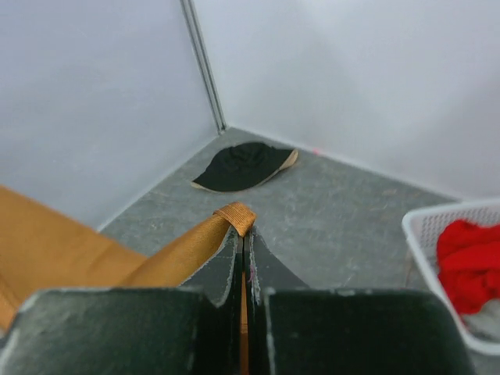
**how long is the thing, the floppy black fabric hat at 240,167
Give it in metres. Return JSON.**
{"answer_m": 0.322}

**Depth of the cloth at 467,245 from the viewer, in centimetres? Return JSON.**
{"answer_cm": 56.4}

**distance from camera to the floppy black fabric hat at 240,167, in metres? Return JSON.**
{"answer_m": 0.921}

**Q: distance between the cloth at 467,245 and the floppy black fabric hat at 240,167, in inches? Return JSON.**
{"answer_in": 23.1}

